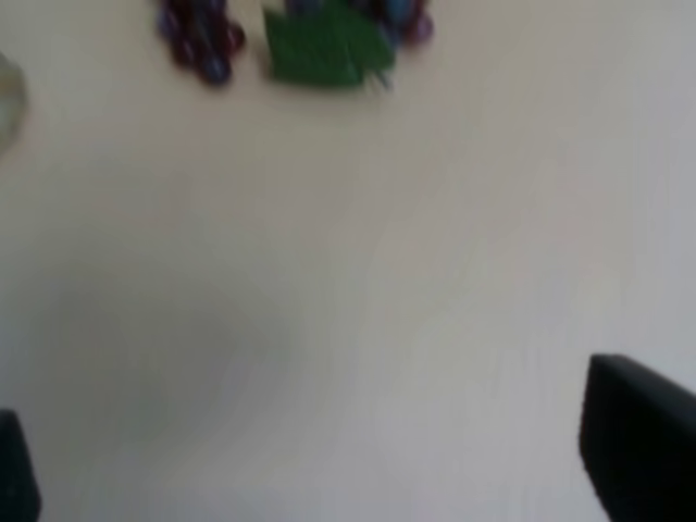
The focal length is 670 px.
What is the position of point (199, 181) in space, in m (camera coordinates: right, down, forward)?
(-0.087, -0.053, 0.376)

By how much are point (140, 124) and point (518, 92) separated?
8.60 inches

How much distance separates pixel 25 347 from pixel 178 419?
0.293 feet

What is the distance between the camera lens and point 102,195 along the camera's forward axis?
0.374m

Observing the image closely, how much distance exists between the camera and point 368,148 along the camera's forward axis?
14.97 inches

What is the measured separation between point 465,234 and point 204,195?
0.146 meters

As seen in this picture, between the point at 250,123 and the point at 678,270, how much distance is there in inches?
9.77

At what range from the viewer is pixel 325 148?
1.249 ft

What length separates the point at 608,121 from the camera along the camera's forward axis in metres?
0.382

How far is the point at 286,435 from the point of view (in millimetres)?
332

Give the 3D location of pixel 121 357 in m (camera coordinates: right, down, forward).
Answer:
(-0.120, 0.042, 0.345)

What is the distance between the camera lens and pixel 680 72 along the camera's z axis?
0.390 metres

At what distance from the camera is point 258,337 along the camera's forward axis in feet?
1.142

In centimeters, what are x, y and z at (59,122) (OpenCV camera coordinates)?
(-16.9, -8.8, 38.6)

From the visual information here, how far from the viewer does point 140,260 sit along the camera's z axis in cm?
36.3

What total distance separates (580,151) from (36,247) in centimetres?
30.4

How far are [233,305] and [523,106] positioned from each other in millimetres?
200

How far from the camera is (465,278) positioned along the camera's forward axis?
1.171 feet
